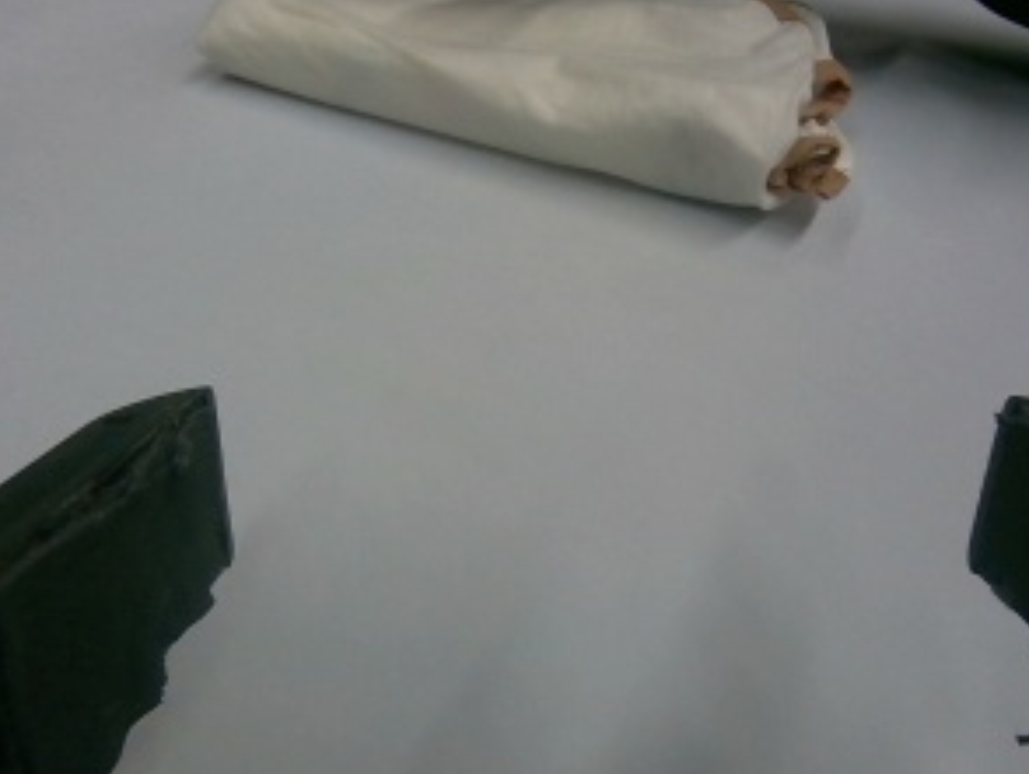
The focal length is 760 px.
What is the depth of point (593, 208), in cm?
24.1
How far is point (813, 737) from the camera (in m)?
0.13
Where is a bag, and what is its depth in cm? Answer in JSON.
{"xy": [540, 78], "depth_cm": 24.2}
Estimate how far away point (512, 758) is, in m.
0.13
